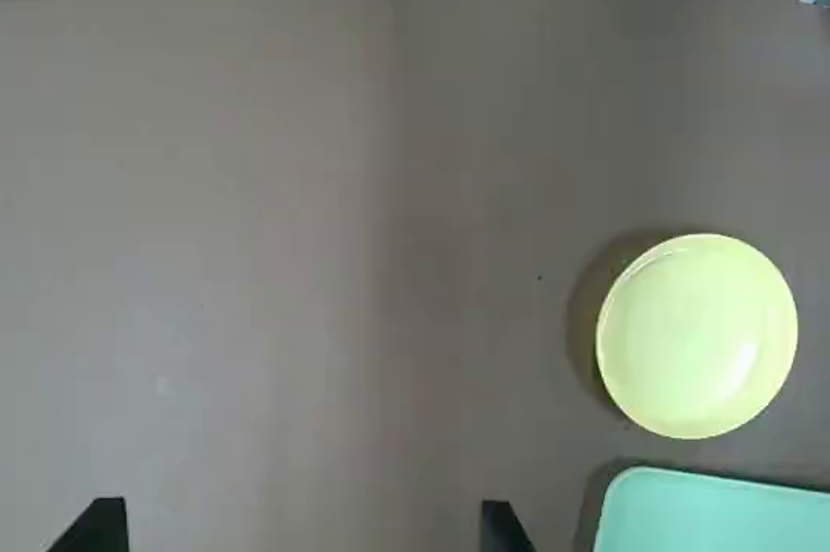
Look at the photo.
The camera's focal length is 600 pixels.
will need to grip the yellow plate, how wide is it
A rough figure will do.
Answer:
About 182 mm.
